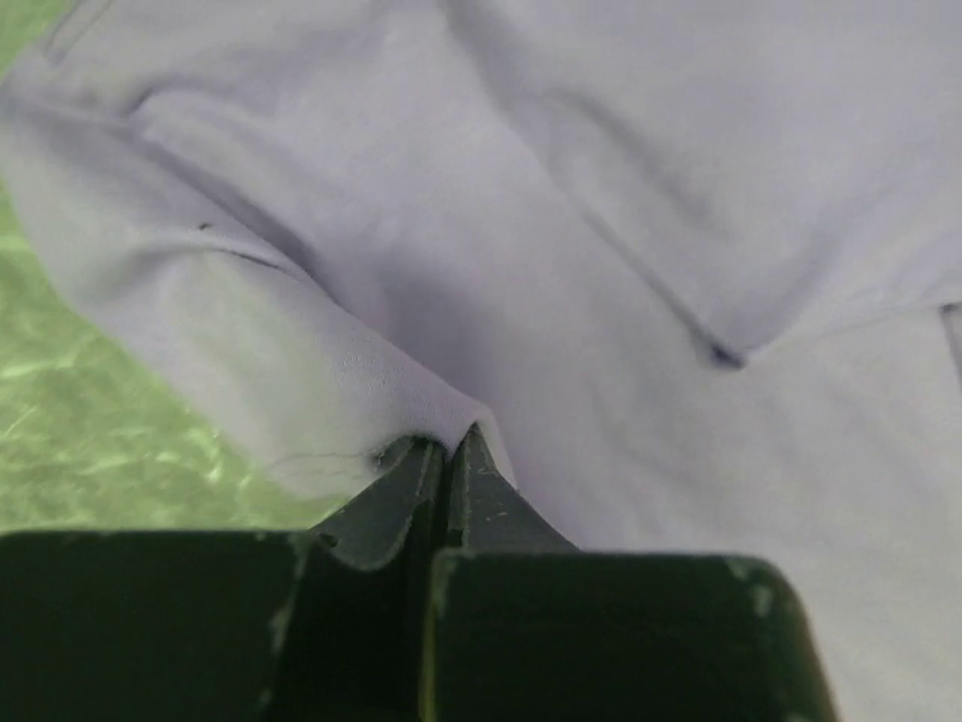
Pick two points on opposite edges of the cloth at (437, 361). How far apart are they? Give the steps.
Physical span ~ 31.5 cm
Endpoints: (145, 361), (952, 361)
Apparent span = 952 - 145 = 807 px
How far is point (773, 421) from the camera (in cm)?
24.4
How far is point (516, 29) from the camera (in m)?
0.189
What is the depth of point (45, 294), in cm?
20.6
